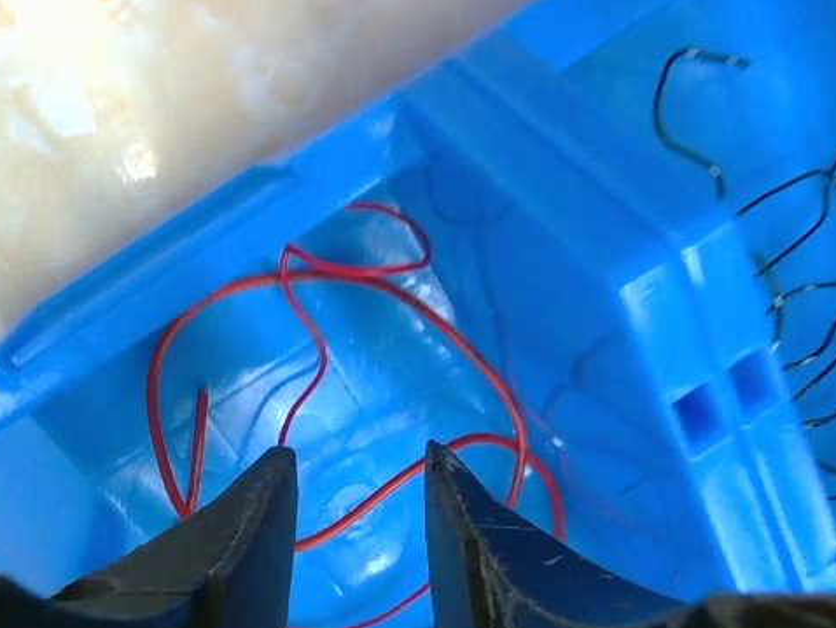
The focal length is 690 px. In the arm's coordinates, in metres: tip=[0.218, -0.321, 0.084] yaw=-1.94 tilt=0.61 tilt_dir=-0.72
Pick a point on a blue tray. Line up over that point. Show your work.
Blue tray: at (595, 268)
Spot straight below the gripper: (307, 372)
Error right in the image ~ 0.030 m
Error up in the image ~ 0.047 m
Image right, in the arm's axes = (cos(yaw), sin(yaw)) = (cos(-1.94), sin(-1.94)) = (-0.361, -0.933)
Image up, in the arm's axes = (-sin(yaw), cos(yaw)) = (0.933, -0.361)
Move = error right * image right + error up * image up = 0.030 * (-0.361, -0.933) + 0.047 * (0.933, -0.361) = (0.033, -0.045) m
Target = tip + move = (0.218, -0.321) + (0.033, -0.045) = (0.251, -0.366) m
Length of the move = sqrt(0.033**2 + (-0.045)**2) = 0.056 m
Lined up before moving (within 0.02 m)? 0.056 >= 0.02, so no
